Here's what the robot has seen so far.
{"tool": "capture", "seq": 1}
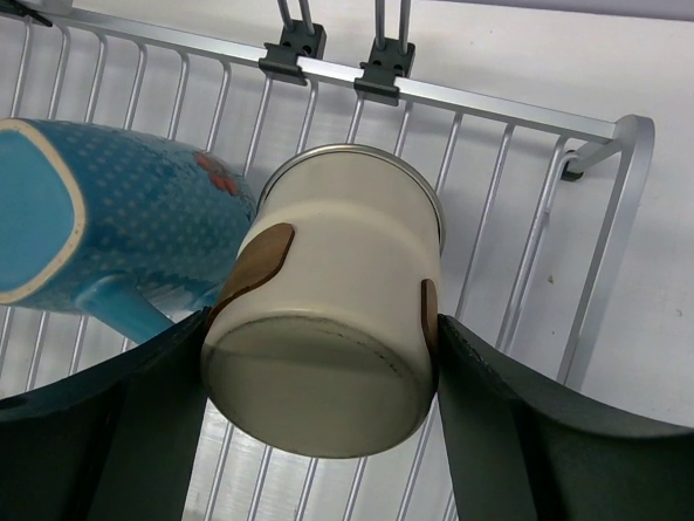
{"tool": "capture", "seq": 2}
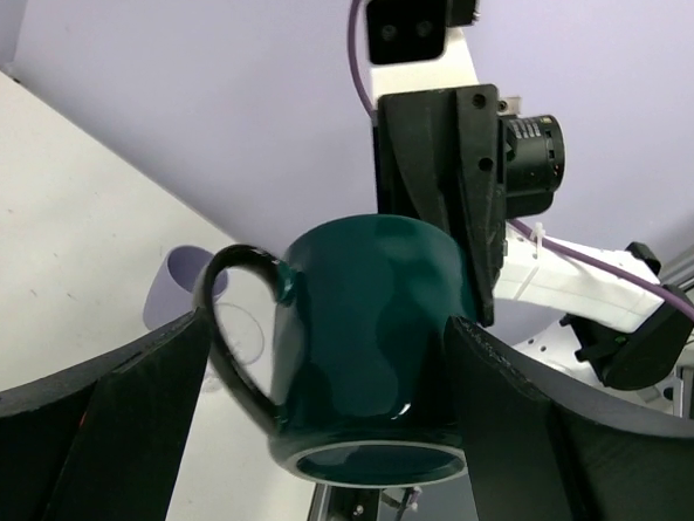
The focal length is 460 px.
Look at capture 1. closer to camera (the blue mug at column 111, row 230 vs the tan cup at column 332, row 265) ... The tan cup.
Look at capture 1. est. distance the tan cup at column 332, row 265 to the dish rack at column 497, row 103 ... 11.9 cm.
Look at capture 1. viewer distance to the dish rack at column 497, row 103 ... 18.8 cm.
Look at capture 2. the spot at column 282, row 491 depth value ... 53.4 cm.
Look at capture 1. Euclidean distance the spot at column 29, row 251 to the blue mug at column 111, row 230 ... 2.3 cm.
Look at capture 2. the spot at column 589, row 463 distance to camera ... 6.1 cm.
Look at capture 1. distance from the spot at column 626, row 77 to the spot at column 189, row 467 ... 27.7 cm.
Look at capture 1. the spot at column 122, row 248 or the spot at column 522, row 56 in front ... The spot at column 122, row 248.
